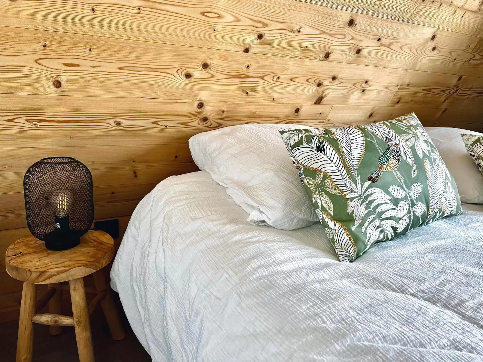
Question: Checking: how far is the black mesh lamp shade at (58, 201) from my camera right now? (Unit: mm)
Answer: Close to 1380 millimeters.

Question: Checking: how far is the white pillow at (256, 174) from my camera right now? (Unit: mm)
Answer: Close to 1386 millimeters.

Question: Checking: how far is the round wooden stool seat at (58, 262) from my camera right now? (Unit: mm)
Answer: Close to 1324 millimeters.

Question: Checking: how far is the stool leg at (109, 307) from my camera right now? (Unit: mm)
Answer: Close to 1593 millimeters.

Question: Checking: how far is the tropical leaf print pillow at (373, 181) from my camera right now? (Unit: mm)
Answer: Close to 1285 millimeters.

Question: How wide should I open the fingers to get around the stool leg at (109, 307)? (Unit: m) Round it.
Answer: My estimate is 0.04 meters.

